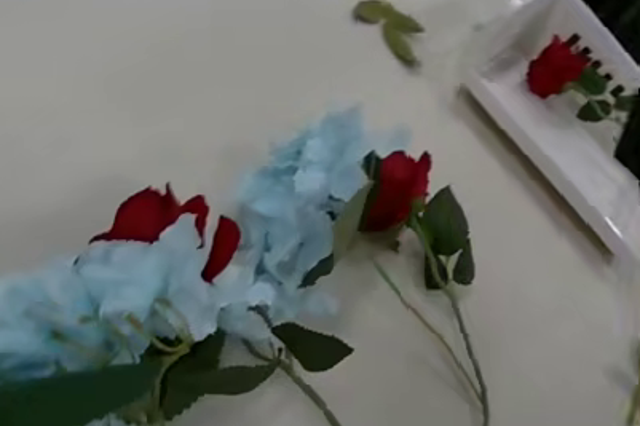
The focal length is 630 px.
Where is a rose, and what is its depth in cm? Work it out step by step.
Location: (559, 67)
Edges: (534, 92), (575, 48)
Size in the image = √((575 - 534)² + (92 - 48)²) = 60 px
Actual size ≈ 7.9 cm
Distance = focal length × actual size / size in the image = 630 × 7.9 / 60 = 83.0 cm
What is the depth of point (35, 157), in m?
0.411
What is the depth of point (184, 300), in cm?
31.7
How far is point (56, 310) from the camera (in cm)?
28.4
